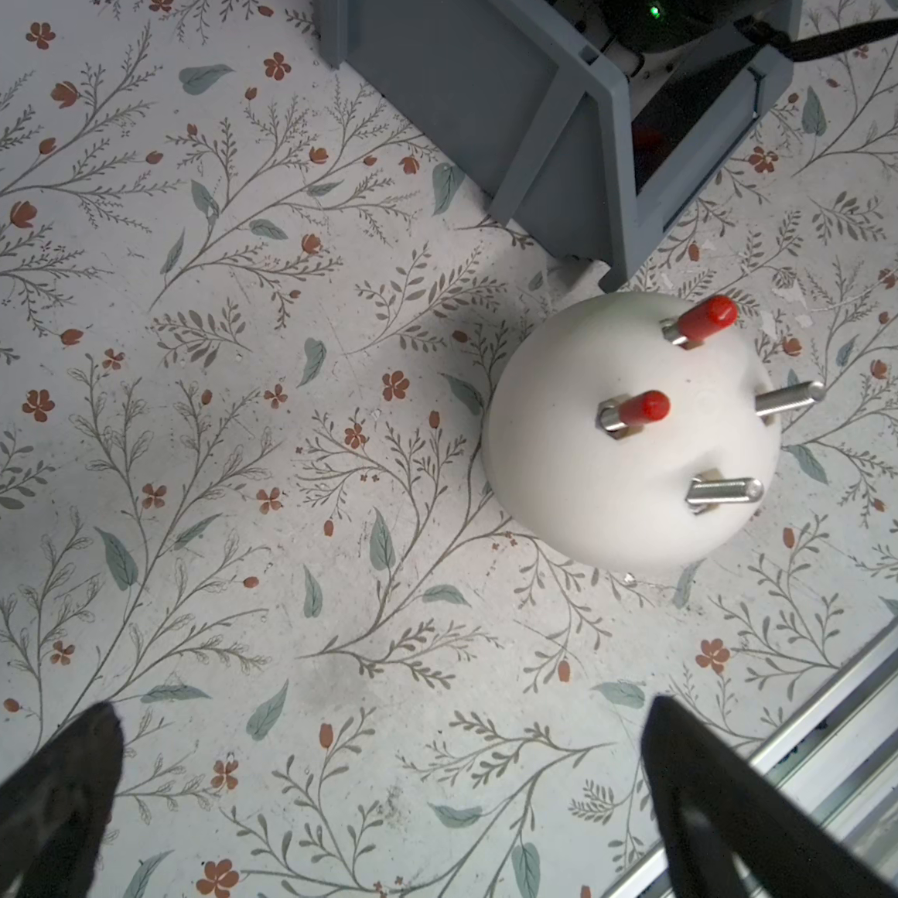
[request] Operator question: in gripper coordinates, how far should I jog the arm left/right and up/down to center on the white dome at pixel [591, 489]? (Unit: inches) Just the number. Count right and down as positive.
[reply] (+3.3, +0.8)
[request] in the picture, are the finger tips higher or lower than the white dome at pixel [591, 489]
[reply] lower
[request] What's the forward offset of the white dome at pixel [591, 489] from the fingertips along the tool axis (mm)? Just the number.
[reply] 107
